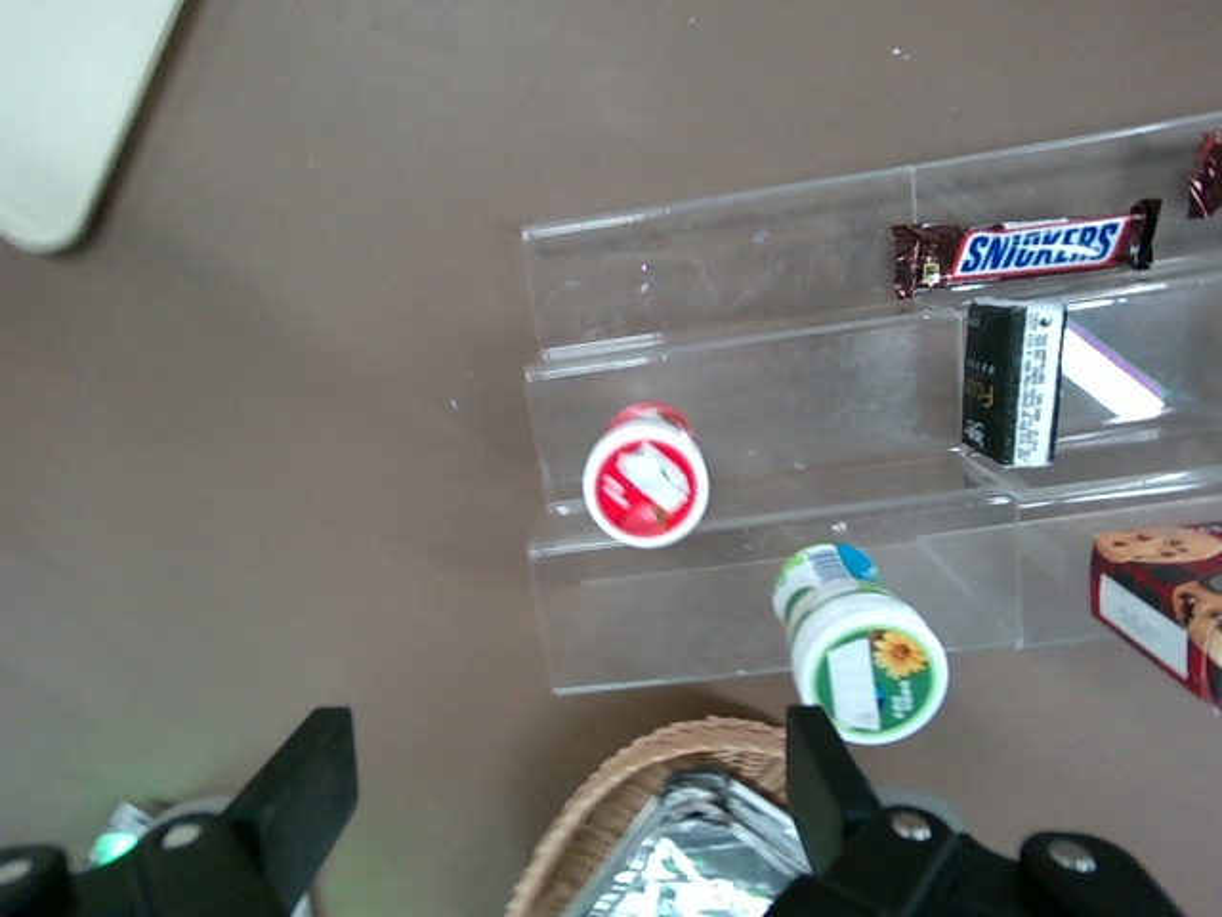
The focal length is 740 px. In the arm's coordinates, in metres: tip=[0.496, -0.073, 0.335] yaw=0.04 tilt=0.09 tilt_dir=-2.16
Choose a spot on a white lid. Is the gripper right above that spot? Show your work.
White lid: pixel (646, 476)
Where the gripper would land: (620, 502)
Gap right in the picture: about 0.011 m
Gap up in the picture: about 0.012 m
Picture right, in the arm's axes = (cos(yaw), sin(yaw)) = (cos(0.04), sin(0.04)) = (0.999, 0.040)
Picture up, in the arm's axes = (-sin(yaw), cos(yaw)) = (-0.040, 0.999)
Move = gap right * picture right + gap up * picture up = 0.011 * (0.999, 0.040) + 0.012 * (-0.040, 0.999) = (0.011, 0.012) m
New position = tip + move = (0.496, -0.073) + (0.011, 0.012) = (0.507, -0.061) m
Distance to move = sqrt(0.011^2 + 0.012^2) = 0.016 m
Lined up (within 0.02 m)? 0.016 < 0.02, so yes
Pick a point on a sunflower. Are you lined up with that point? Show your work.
Sunflower: pixel (902, 658)
Where the gripper would land: (620, 502)
Gap right in the picture: about 0.106 m
Gap up in the picture: about -0.043 m
Picture right, in the arm's axes = (cos(yaw), sin(yaw)) = (cos(0.04), sin(0.04)) = (0.999, 0.040)
Picture up, in the arm's axes = (-sin(yaw), cos(yaw)) = (-0.040, 0.999)
Move = gap right * picture right + gap up * picture up = 0.106 * (0.999, 0.040) + (-0.043) * (-0.040, 0.999) = (0.108, -0.039) m
New position = tip + move = (0.496, -0.073) + (0.108, -0.039) = (0.604, -0.112) m
Distance to move = sqrt(0.108^2 + (-0.039)^2) = 0.115 m
Lined up (within 0.02 m)? 0.115 >= 0.02, so no
